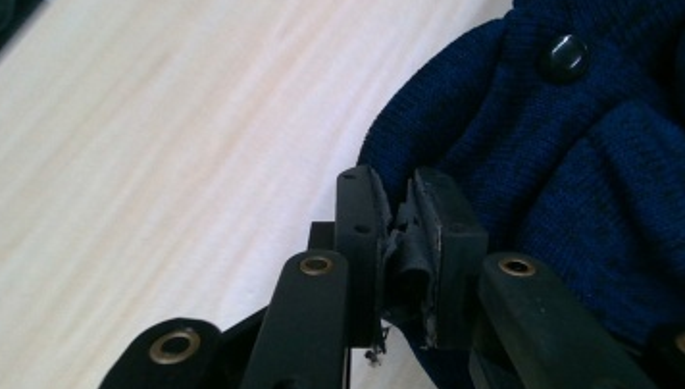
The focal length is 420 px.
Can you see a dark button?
Yep
